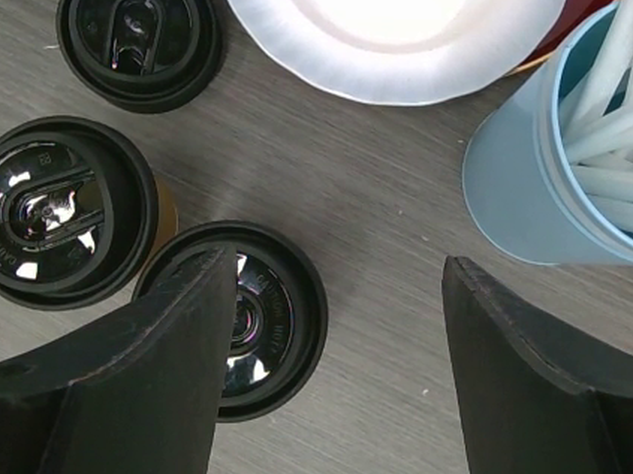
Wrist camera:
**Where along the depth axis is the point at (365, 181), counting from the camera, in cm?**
35.8 cm

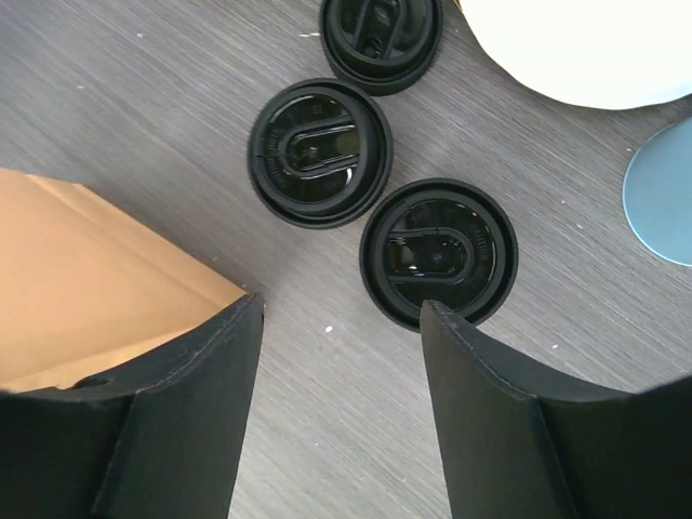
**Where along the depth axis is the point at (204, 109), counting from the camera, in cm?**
36.0 cm

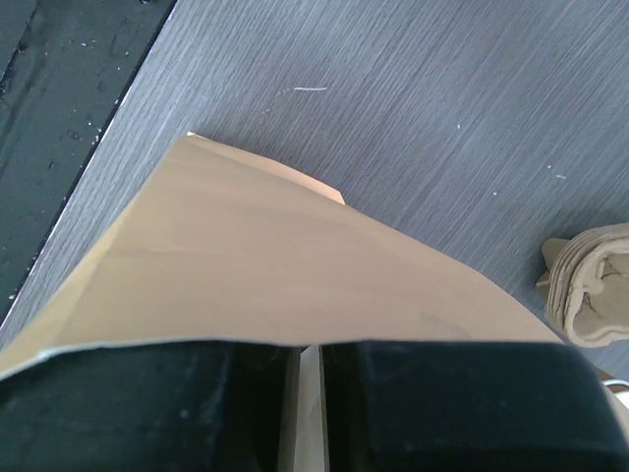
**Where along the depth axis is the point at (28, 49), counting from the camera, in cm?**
23.4 cm

